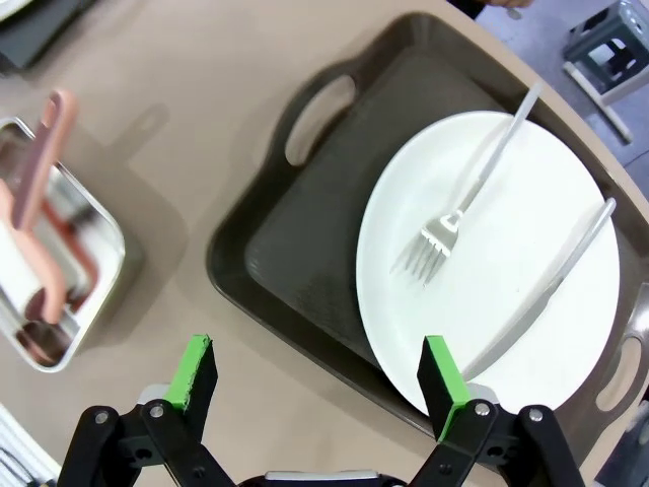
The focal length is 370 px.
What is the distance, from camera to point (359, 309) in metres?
0.27

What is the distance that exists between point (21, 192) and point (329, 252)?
0.764 ft

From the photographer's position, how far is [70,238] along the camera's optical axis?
25.2cm

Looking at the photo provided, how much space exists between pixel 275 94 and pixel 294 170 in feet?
0.23

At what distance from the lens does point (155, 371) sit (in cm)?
25.3

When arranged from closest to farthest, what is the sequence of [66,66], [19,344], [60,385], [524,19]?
[19,344] < [60,385] < [66,66] < [524,19]

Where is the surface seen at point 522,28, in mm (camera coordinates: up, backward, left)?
(962, -1239, -857)

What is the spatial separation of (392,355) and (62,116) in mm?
271

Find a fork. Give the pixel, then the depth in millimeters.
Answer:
[476,187], 268 millimeters

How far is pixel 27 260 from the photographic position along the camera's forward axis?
0.21 meters

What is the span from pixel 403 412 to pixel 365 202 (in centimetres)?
15.7

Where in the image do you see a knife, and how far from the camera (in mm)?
(548,289), 269 mm

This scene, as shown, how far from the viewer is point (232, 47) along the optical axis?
27.9 centimetres

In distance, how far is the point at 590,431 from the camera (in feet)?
0.89

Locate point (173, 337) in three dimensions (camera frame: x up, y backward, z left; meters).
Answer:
(-0.066, -0.256, 0.114)

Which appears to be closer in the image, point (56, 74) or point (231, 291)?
point (231, 291)

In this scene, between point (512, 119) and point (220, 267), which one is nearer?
point (220, 267)

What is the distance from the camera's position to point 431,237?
10.36 inches

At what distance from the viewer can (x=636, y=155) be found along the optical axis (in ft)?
4.04
